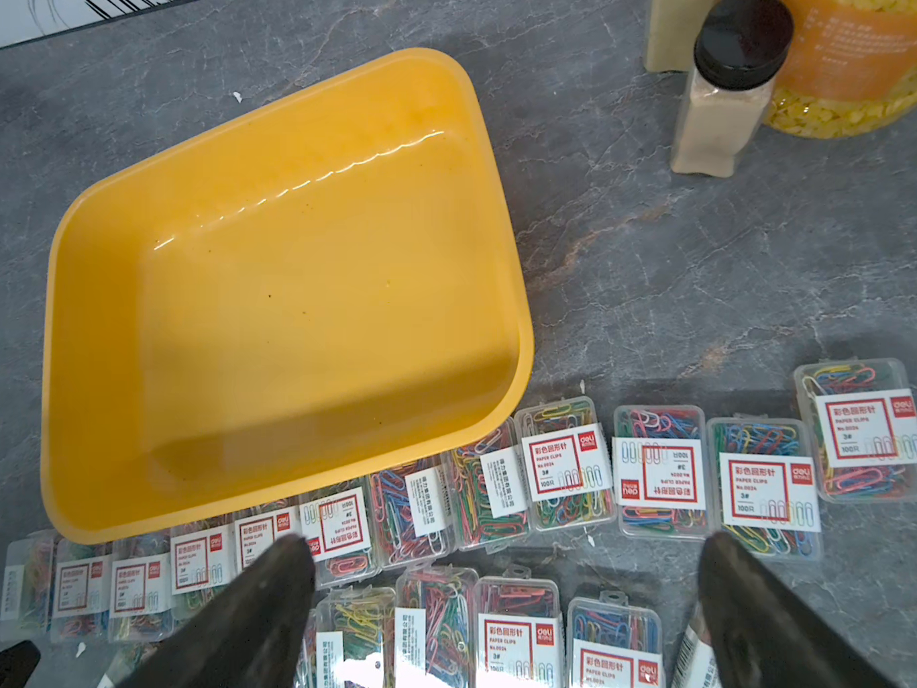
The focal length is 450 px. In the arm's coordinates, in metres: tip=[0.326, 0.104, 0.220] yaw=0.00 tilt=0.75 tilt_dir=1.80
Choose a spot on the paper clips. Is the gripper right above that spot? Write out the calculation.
Paper clips: pixel (663, 469)
Spot straight below the gripper: (572, 476)
Offset right in the picture ≈ 0.052 m
Offset up in the picture ≈ 0.005 m
Picture right, in the arm's axes = (cos(yaw), sin(yaw)) = (cos(0.00), sin(0.00)) = (1.000, 0.000)
Picture up, in the arm's axes = (-sin(yaw), cos(yaw)) = (0.000, 1.000)
Move = offset right * picture right + offset up * picture up = 0.052 * (1.000, 0.000) + 0.005 * (0.000, 1.000) = (0.052, 0.005) m
Target = tip + move = (0.326, 0.104) + (0.052, 0.005) = (0.378, 0.109) m
Distance to move = sqrt(0.052^2 + 0.005^2) = 0.052 m
Lined up (within 0.02 m)? 0.052 >= 0.02, so no
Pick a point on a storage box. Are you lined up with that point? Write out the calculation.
Storage box: pixel (287, 288)
Spot straight below the gripper: (572, 476)
Offset right in the picture ≈ -0.228 m
Offset up in the picture ≈ 0.129 m
Picture right, in the arm's axes = (cos(yaw), sin(yaw)) = (cos(0.00), sin(0.00)) = (1.000, 0.000)
Picture up, in the arm's axes = (-sin(yaw), cos(yaw)) = (0.000, 1.000)
Move = offset right * picture right + offset up * picture up = -0.228 * (1.000, 0.000) + 0.129 * (0.000, 1.000) = (-0.228, 0.129) m
Target = tip + move = (0.326, 0.104) + (-0.228, 0.129) = (0.098, 0.233) m
Distance to move = sqrt((-0.228)^2 + 0.129^2) = 0.262 m
Lined up (within 0.02 m)? 0.262 >= 0.02, so no
